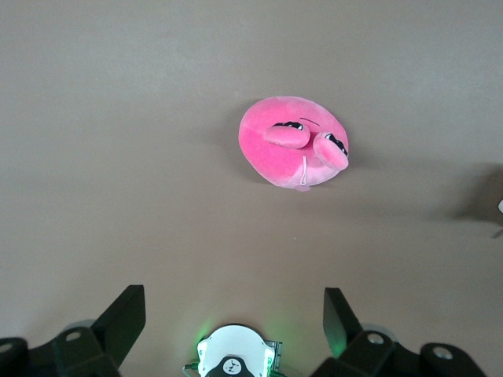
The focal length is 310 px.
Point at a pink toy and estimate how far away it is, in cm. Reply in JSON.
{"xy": [292, 140], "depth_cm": 39.5}
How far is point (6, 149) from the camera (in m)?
0.622
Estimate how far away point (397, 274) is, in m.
0.641
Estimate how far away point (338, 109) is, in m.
0.558
